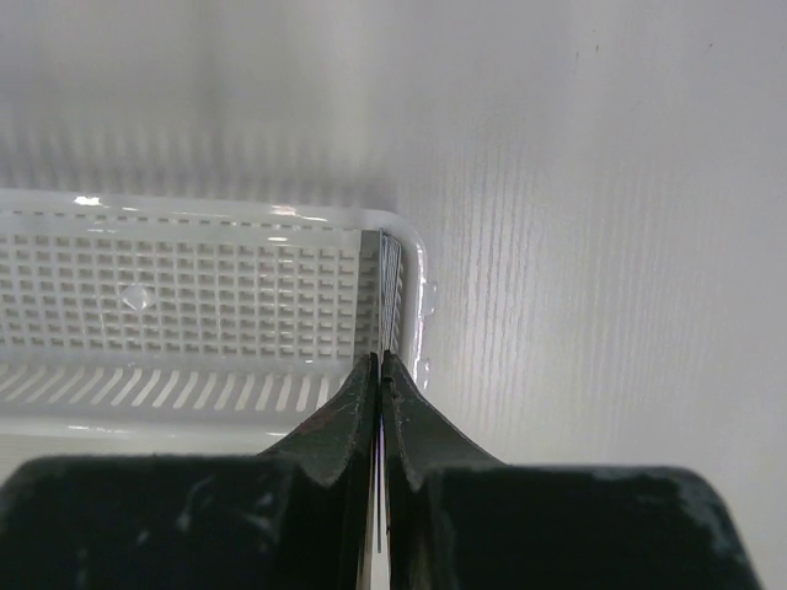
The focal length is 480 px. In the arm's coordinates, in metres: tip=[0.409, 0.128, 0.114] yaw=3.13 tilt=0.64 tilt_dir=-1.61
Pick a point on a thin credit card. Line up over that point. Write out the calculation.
Thin credit card: at (390, 295)
Spot straight below the gripper: (379, 296)
Error right in the picture ≈ 0.005 m
Error up in the picture ≈ 0.000 m
Picture right, in the arm's axes = (cos(yaw), sin(yaw)) = (cos(3.13), sin(3.13)) = (-1.000, 0.012)
Picture up, in the arm's axes = (-sin(yaw), cos(yaw)) = (-0.012, -1.000)
Move = error right * picture right + error up * picture up = 0.005 * (-1.000, 0.012) + 0.000 * (-0.012, -1.000) = (-0.005, 0.000) m
Target = tip + move = (0.409, 0.128) + (-0.005, 0.000) = (0.404, 0.128) m
Length of the move = sqrt((-0.005)^2 + 0.000^2) = 0.005 m
Lined up before moving (within 0.02 m)? 0.005 < 0.02, so yes
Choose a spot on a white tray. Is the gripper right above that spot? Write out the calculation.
White tray: at (185, 295)
Spot straight below the gripper: (379, 296)
Error right in the picture ≈ -0.096 m
Error up in the picture ≈ 0.000 m
Picture right, in the arm's axes = (cos(yaw), sin(yaw)) = (cos(3.13), sin(3.13)) = (-1.000, 0.012)
Picture up, in the arm's axes = (-sin(yaw), cos(yaw)) = (-0.012, -1.000)
Move = error right * picture right + error up * picture up = -0.096 * (-1.000, 0.012) + 0.000 * (-0.012, -1.000) = (0.096, -0.001) m
Target = tip + move = (0.409, 0.128) + (0.096, -0.001) = (0.505, 0.127) m
Length of the move = sqrt(0.096^2 + (-0.001)^2) = 0.096 m
Lined up (within 0.02 m)? 0.096 >= 0.02, so no
